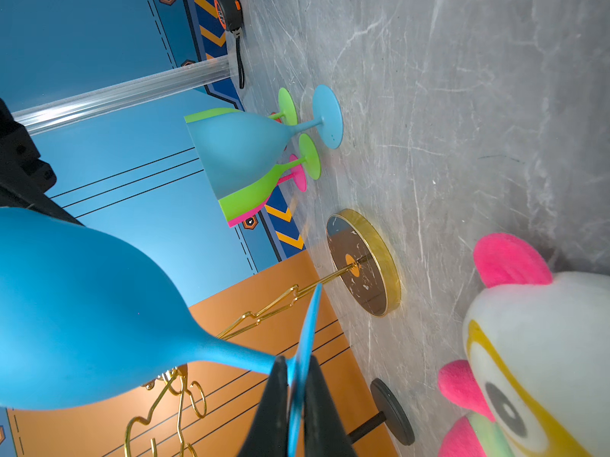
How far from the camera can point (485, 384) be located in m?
0.143

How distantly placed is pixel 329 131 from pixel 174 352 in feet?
0.953

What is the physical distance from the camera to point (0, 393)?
0.094m

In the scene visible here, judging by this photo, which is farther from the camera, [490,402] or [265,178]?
[265,178]

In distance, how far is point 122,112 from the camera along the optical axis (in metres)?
0.728

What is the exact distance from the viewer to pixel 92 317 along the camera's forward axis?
98 millimetres

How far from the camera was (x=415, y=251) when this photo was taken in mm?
273

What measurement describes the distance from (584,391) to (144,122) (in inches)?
36.47

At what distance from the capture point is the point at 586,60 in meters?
0.115

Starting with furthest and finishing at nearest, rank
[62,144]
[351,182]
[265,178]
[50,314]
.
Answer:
1. [62,144]
2. [265,178]
3. [351,182]
4. [50,314]

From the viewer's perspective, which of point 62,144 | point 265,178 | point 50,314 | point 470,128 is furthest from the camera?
point 62,144

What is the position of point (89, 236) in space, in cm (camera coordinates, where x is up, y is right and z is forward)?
(-0.3, -9.8, 11.3)

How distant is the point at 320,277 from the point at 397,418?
313mm

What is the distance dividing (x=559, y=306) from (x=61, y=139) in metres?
1.002

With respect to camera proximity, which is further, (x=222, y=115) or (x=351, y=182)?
(x=351, y=182)

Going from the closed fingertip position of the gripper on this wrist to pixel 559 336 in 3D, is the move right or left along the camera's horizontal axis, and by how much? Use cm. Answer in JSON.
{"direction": "right", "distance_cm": 10.8}

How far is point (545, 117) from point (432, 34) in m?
0.084

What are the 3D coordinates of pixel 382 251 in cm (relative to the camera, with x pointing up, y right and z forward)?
(-2.6, 9.4, 31.9)

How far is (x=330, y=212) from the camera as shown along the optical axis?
44.4 centimetres

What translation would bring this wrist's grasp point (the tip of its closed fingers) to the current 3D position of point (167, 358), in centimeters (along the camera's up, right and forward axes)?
(-0.3, -5.5, 1.5)

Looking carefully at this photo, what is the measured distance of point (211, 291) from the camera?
26.68 inches

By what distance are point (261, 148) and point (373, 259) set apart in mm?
181

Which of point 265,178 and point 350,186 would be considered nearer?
point 350,186

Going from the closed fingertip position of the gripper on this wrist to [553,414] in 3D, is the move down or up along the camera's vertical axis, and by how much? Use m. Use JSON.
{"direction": "down", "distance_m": 0.020}

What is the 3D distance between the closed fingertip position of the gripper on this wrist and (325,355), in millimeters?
661

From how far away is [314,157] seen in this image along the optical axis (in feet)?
1.348

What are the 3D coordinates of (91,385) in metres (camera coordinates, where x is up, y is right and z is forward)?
(-0.060, -0.087, 0.102)
